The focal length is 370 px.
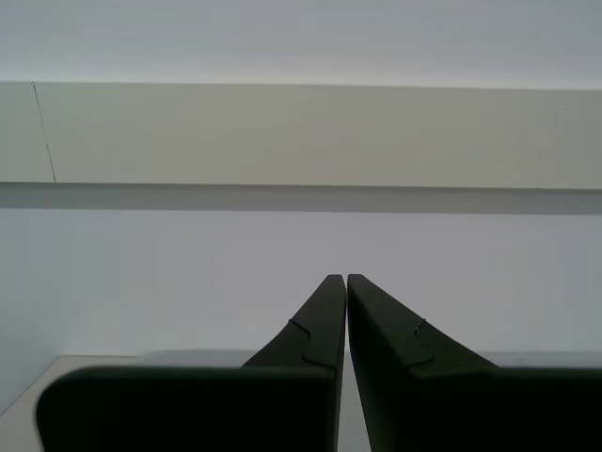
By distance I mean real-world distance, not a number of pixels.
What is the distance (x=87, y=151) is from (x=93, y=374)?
0.476 metres

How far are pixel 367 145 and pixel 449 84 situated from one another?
122mm

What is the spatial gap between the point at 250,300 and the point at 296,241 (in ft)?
0.382

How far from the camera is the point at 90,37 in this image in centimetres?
41.5

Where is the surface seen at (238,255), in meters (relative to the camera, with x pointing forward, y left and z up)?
(0.526, 0.100, -0.037)

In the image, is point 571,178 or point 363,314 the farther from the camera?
point 571,178

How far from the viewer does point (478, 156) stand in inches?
17.18

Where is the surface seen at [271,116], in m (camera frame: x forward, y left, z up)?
(0.419, 0.042, 0.128)

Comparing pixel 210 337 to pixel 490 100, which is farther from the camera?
pixel 210 337

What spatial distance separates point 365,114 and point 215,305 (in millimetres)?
344

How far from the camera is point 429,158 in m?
0.437

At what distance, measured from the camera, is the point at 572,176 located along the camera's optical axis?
17.61 inches

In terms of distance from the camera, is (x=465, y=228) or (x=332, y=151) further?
(x=465, y=228)

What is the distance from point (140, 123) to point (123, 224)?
15.7 centimetres

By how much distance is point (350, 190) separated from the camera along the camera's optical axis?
1.626ft

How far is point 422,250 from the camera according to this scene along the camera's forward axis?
1.723 feet

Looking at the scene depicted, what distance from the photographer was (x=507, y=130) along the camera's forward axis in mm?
426

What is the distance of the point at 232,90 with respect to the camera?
1.342 feet

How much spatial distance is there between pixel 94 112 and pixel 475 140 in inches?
17.31

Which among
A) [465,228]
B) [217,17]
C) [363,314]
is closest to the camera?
[363,314]

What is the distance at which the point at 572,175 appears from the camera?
0.447 metres

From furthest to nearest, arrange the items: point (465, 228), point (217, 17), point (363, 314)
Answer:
point (465, 228) > point (217, 17) > point (363, 314)

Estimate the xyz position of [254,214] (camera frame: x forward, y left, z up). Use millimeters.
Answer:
(506, 74, 21)
